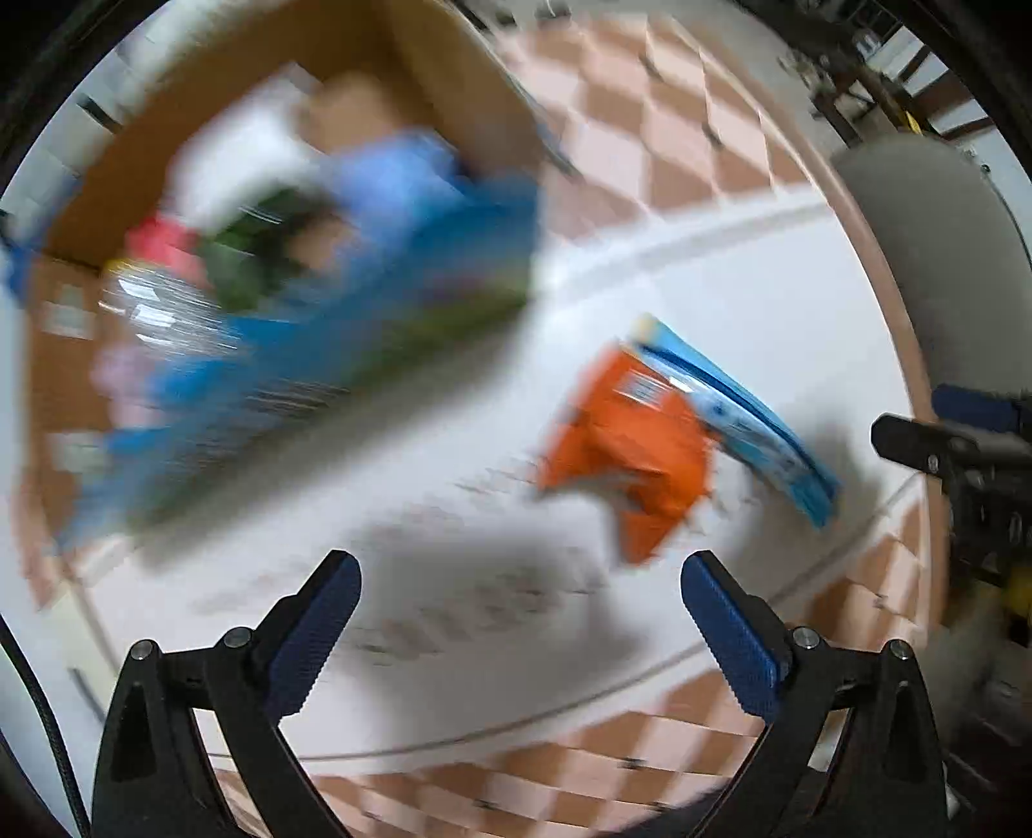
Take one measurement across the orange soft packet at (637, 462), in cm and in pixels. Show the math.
Actual size ≈ 6.7 cm
Edge pixels: (571, 408), (690, 506)
Apparent size = √((690 − 571)² + (506 − 408)²) = 154 px
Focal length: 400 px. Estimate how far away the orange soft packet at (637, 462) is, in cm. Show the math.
Distance = focal length × actual size / apparent size = 400 × 6.7 / 154 = 17.4 cm
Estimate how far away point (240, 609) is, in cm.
17.7
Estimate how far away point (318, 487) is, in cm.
17.8
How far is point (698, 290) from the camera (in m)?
0.179
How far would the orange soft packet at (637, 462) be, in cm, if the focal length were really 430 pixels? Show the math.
Distance = focal length × actual size / apparent size = 430 × 6.7 / 154 = 18.7 cm
